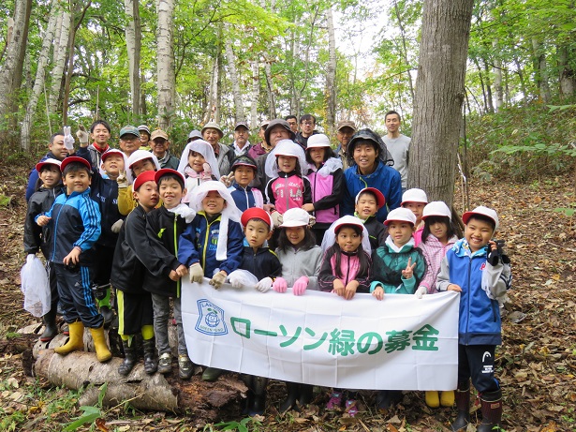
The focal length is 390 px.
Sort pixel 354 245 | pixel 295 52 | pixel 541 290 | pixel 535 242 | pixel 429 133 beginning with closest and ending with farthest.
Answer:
1. pixel 354 245
2. pixel 429 133
3. pixel 541 290
4. pixel 535 242
5. pixel 295 52

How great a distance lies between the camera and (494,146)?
12.6 m

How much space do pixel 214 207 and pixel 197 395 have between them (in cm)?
198

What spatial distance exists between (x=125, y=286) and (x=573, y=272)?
7.05 metres

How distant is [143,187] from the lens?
4.45m

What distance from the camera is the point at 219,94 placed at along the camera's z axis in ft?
54.2

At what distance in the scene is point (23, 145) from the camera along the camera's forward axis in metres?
12.0

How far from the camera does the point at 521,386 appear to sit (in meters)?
4.38

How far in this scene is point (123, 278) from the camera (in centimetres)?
434

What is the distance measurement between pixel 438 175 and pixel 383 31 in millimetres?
14496

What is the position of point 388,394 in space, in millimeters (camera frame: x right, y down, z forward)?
(1071, 1911, 4188)

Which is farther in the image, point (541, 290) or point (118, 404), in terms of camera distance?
point (541, 290)

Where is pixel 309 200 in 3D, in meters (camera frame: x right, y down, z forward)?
(0.28, -0.20, 5.02)

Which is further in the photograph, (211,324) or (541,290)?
(541,290)

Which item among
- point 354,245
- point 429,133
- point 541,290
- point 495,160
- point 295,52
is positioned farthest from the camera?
point 295,52

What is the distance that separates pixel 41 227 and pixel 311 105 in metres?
22.7

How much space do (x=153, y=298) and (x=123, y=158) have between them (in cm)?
193

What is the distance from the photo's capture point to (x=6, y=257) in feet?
26.3

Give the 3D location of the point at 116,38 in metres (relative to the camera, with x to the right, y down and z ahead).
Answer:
(-7.83, -8.09, 17.91)

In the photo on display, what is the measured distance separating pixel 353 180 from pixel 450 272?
1748 millimetres

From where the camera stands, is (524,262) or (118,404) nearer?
(118,404)

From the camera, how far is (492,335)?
3.54 m

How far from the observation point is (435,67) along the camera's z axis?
4.73 m
